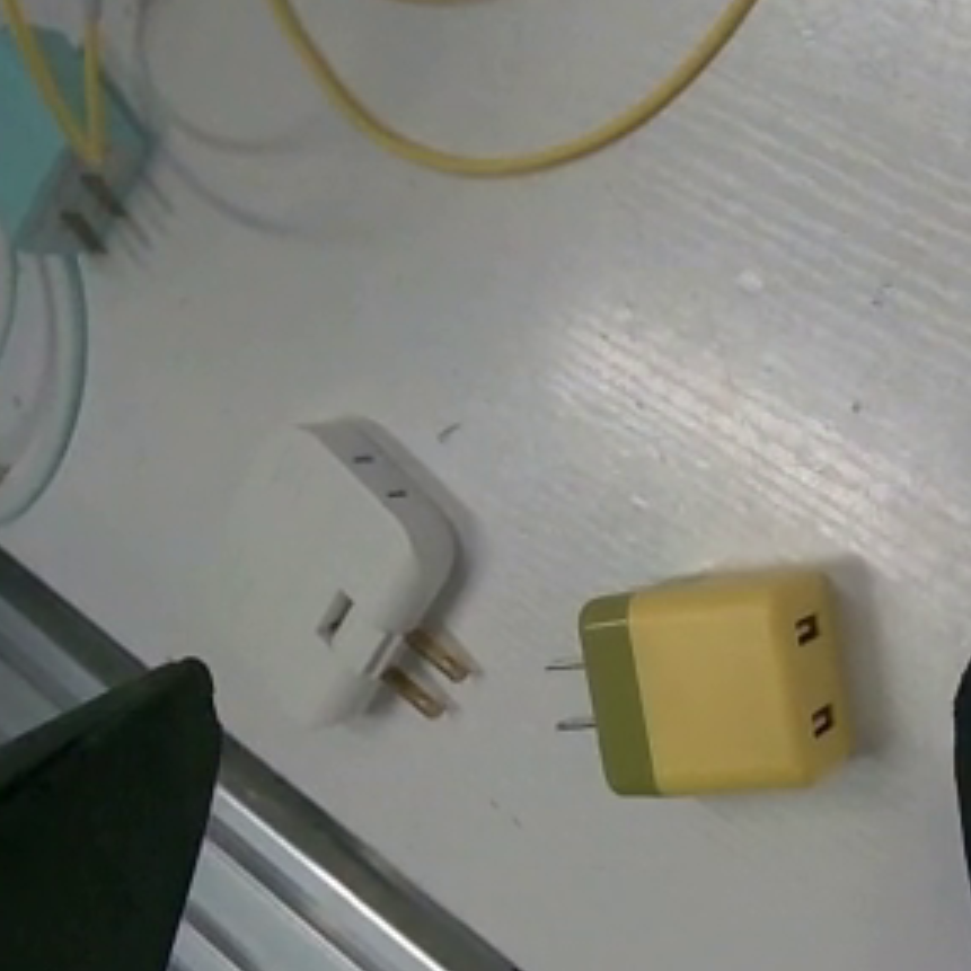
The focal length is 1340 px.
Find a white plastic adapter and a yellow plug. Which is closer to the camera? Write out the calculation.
White plastic adapter: pixel (346, 553), depth ≈ 31.0 cm
Yellow plug: pixel (708, 671), depth ≈ 25.2 cm
Depths: 25.2 < 31.0
Closer: yellow plug
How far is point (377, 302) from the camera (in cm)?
31.6
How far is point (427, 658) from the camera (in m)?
0.314
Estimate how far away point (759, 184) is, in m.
0.261
